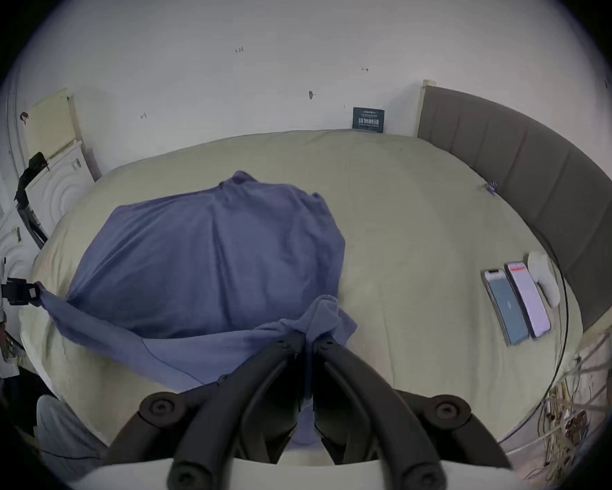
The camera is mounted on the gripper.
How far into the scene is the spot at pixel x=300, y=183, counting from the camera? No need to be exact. ~44 centimetres
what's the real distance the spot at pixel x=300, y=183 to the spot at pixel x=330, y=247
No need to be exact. ~23 centimetres
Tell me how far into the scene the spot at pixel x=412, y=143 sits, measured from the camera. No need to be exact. ~68 centimetres
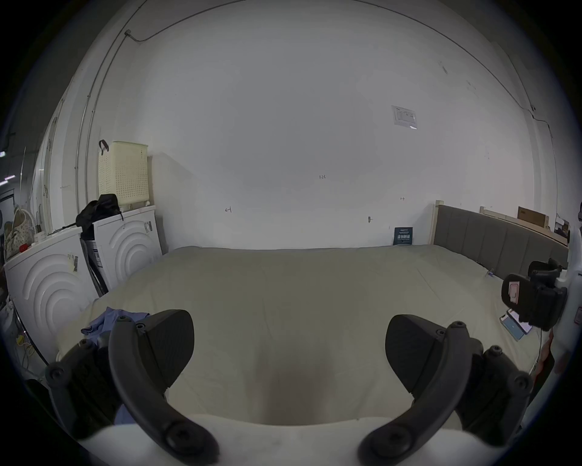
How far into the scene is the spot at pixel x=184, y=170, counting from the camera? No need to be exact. ~106 centimetres
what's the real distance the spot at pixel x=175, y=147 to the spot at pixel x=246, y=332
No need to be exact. ~134 centimetres
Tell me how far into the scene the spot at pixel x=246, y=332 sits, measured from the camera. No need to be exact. ~42 centimetres
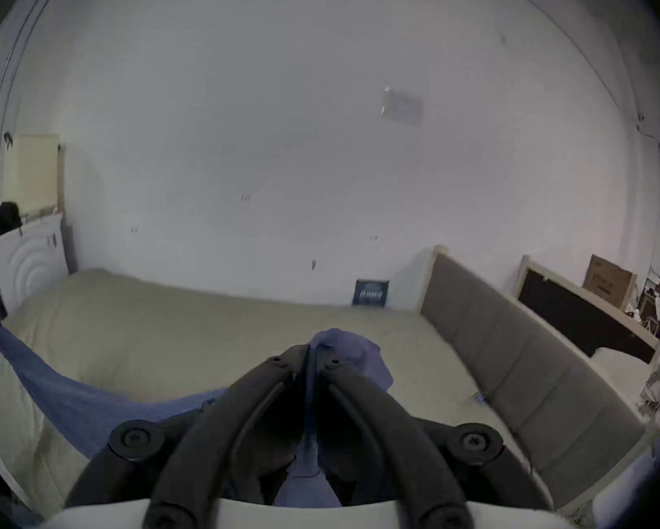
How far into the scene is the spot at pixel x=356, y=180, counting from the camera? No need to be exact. ~100 centimetres
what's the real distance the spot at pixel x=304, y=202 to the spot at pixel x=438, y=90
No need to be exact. ~93 centimetres
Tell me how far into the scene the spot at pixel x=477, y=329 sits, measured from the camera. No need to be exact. ~68 centimetres
